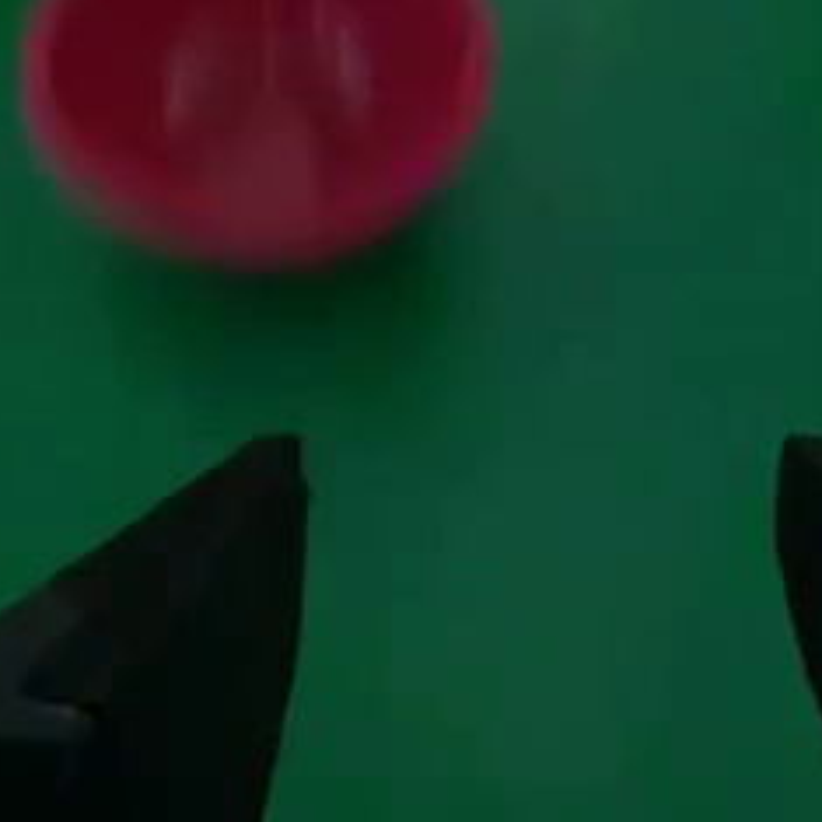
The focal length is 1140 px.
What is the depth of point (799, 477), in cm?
10.2
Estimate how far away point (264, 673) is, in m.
0.092
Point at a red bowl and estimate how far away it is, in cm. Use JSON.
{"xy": [257, 64], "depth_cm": 34.0}
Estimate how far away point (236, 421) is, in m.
0.298
